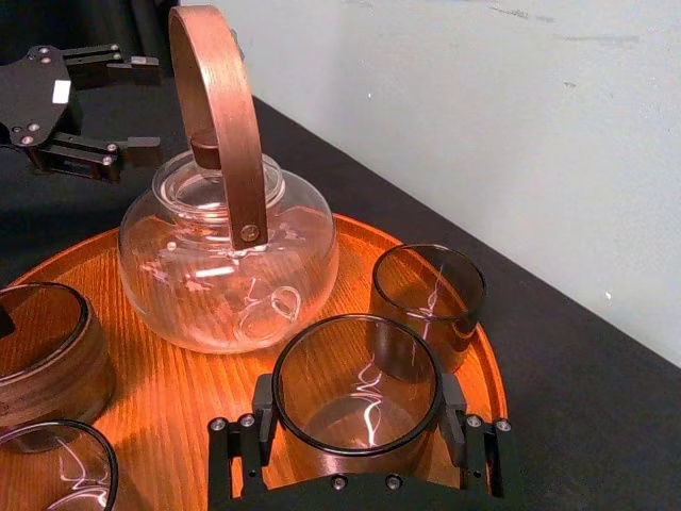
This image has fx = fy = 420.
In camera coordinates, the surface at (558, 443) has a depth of 239 mm.
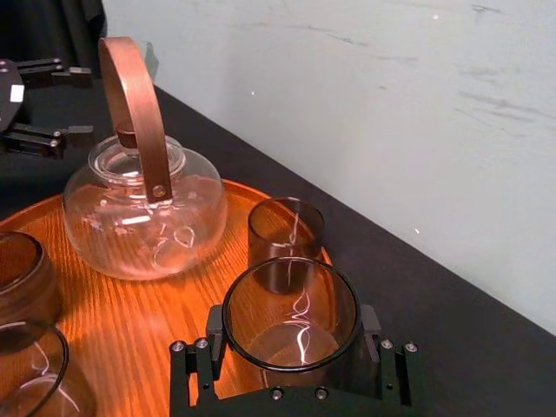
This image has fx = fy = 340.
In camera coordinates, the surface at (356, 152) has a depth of 403 mm.
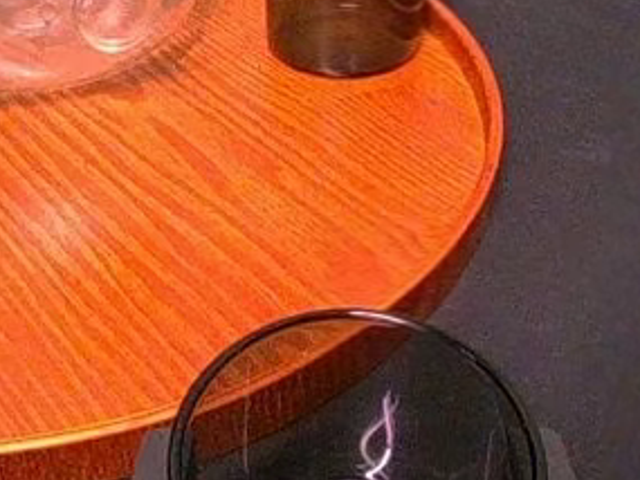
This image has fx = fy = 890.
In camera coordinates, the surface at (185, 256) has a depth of 277 mm.
